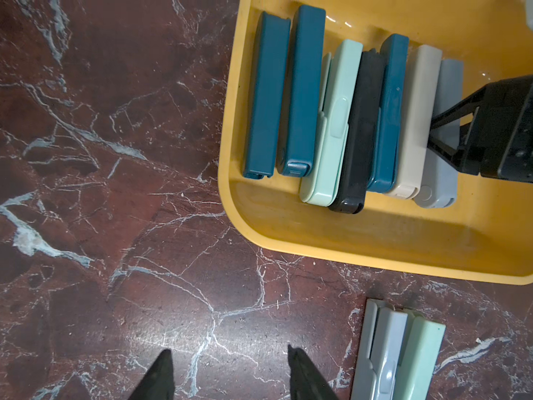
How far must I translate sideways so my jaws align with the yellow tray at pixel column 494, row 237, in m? 0.31 m right to line up with the yellow tray at pixel column 494, row 237.
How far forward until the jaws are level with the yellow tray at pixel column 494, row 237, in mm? Still 186 mm.
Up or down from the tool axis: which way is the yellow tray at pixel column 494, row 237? In the gripper frame, pointing straight at the yellow tray at pixel column 494, row 237 requires the gripper to move down.
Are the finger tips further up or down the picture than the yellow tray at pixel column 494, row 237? In the picture, the finger tips appear further down.
